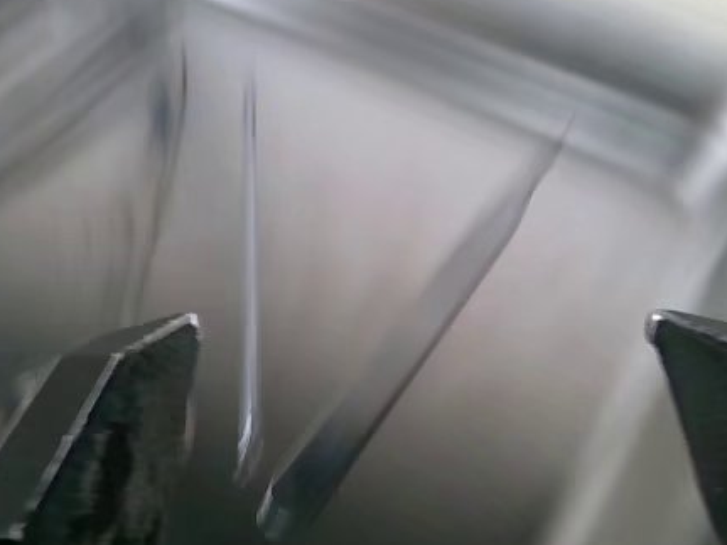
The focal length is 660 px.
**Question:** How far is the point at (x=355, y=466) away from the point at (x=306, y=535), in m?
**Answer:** 0.018 m.

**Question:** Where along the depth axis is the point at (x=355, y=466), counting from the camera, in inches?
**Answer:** 5.6 in.

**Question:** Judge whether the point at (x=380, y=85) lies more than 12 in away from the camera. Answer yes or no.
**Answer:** No.

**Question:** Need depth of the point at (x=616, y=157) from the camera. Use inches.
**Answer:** 7.6 in.

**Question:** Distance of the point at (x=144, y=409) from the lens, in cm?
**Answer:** 7.7 cm.

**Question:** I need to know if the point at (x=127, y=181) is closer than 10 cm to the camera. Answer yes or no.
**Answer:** No.

